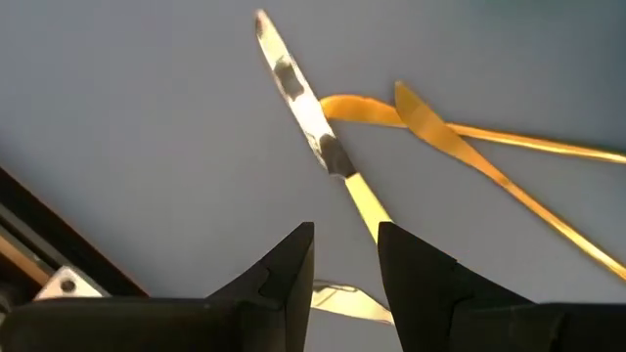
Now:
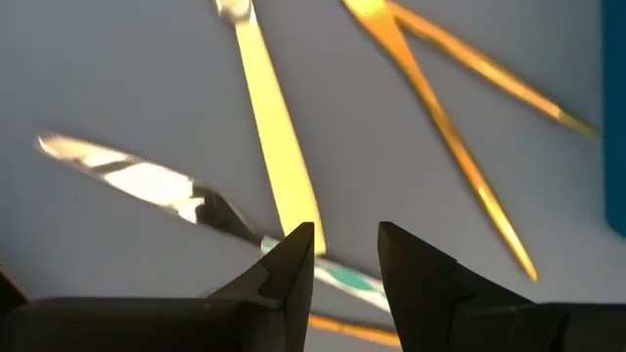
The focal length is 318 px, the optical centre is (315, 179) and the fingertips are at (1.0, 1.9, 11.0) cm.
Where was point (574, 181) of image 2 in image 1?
out of view
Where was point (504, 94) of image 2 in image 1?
[582, 161]
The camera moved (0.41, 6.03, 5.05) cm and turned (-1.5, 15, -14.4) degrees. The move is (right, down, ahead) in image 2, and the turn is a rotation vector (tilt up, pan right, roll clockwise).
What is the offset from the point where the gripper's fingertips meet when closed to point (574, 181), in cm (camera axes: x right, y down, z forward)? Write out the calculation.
Same point in image 1: out of view, so can't triangulate
Depth by eye ≈ 18.2 cm
Right of the camera ≈ 15.0 cm
Down from the camera ≈ 0.1 cm
Offset = (right, down, depth) − fingertips = (15.0, 0.1, 18.2) − (1.0, 1.9, 11.0) = (14.0, -1.8, 7.2) cm
Would the fingertips close on that exact spot? no
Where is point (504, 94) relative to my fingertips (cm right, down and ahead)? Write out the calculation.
Same point in image 1: (582, 161)
Lens distortion: small
Without the rotation = (582, 161) rotated by (1.5, -15, 14.4) degrees = (462, 203)
Disparity in y = 203 − 94 = 109 px
Pixels from centre = 203 − 179 = 24 px
Depth = (focal length × move down − pixels from centre × move ahead) / disparity = (318 × 6.03 − 24 × 5.05) / 109 = (1917.54 − 121.2) / 109 = 1796.34 / 109 = 16.5 cm
Right of the camera = (x − centre x) × depth / focal length = (504 − 315) × 16.5 / 318 = 9.8 cm
Down from the camera = (y − centre y) × depth / focal length = (94 − 179) × 16.5 / 318 = -4.4 cm
Offset = (right, down, depth) − fingertips = (9.8, -4.4, 16.5) − (1.0, 1.9, 11.0) = (8.8, -6.3, 5.5) cm
Would the fingertips close on that exact spot? no
